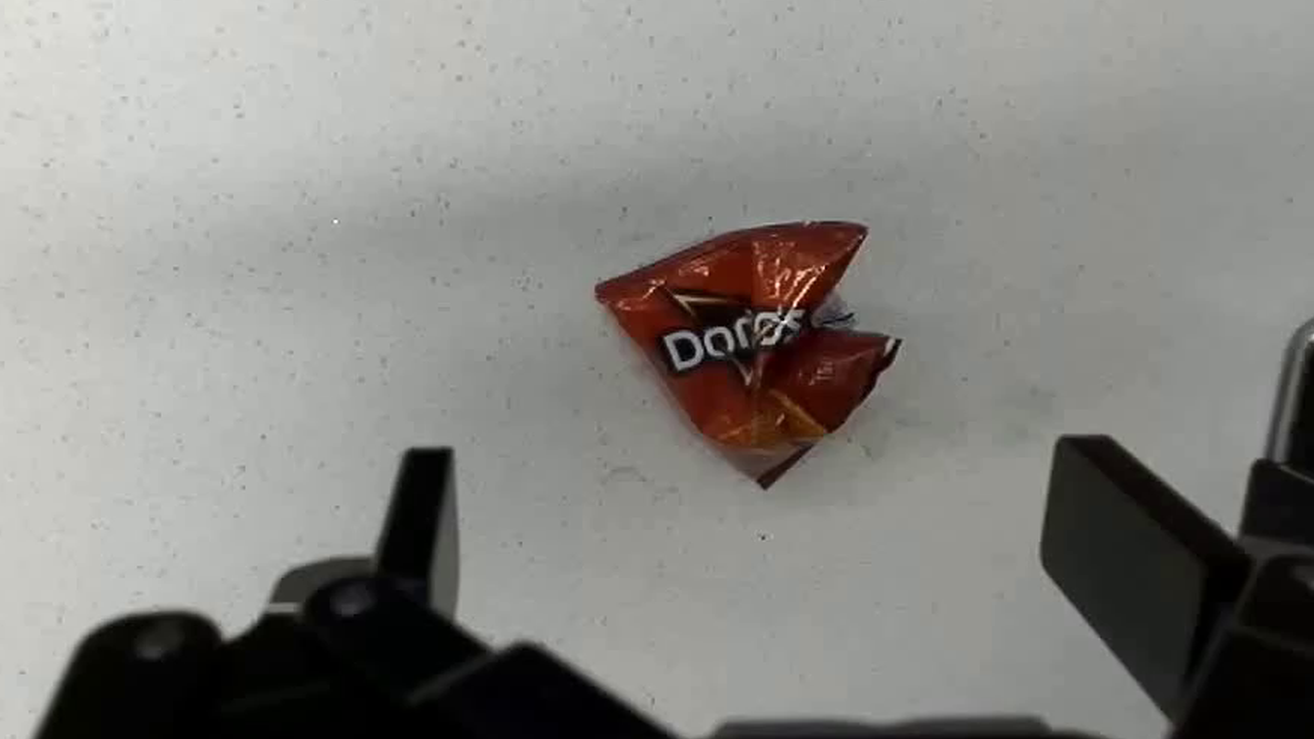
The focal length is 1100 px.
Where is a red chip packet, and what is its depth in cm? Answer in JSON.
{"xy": [732, 315], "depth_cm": 52.1}
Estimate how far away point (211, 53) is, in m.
0.479
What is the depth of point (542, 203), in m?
0.529
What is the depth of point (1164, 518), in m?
0.132
